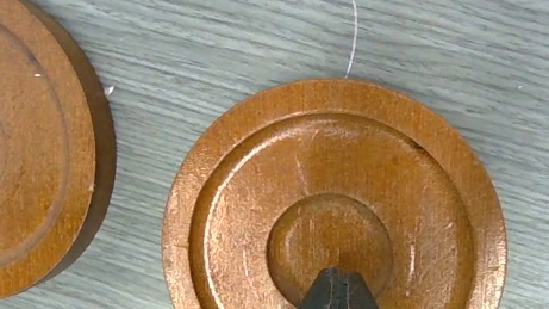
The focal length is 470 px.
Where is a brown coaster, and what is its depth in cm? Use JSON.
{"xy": [41, 117], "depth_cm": 15.1}
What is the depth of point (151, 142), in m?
0.157
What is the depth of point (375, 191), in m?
0.144
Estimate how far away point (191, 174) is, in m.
0.147
